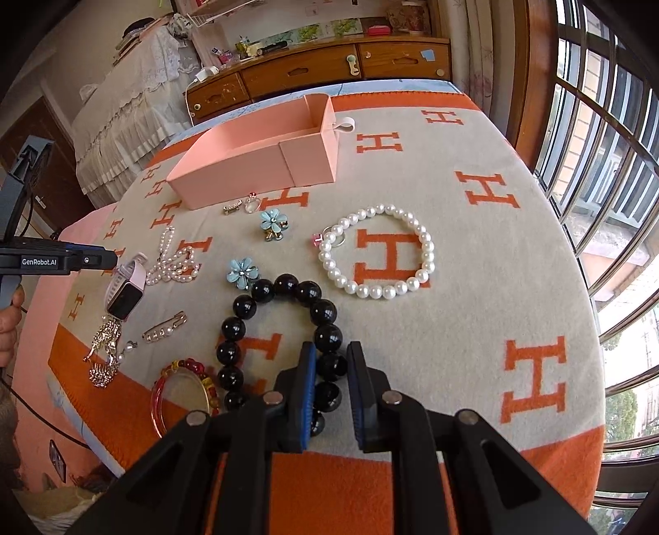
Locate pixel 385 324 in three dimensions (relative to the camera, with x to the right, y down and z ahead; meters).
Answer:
(0.030, 0.023, 0.134)

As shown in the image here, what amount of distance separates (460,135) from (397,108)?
4.23 inches

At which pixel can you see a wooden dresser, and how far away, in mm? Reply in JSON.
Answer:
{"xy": [330, 70], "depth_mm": 709}

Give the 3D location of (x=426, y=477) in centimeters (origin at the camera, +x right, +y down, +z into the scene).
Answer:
(2.2, 4.5, 4.2)

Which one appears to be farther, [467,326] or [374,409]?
[467,326]

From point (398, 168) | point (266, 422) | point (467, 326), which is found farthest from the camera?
point (398, 168)

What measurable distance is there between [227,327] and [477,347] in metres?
0.144

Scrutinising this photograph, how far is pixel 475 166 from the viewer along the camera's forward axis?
185mm

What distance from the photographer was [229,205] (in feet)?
0.718

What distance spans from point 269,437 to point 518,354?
5.05 inches

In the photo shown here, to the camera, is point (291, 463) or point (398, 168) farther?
point (398, 168)

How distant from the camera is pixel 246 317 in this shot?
15.2cm

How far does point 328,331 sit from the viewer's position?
0.126 m

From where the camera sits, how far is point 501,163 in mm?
183

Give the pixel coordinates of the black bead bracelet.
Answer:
[280, 329]

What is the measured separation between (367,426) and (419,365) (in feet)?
0.208

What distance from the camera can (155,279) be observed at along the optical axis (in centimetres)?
19.9

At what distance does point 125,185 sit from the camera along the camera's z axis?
1.206 m

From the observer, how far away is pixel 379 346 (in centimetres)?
12.9
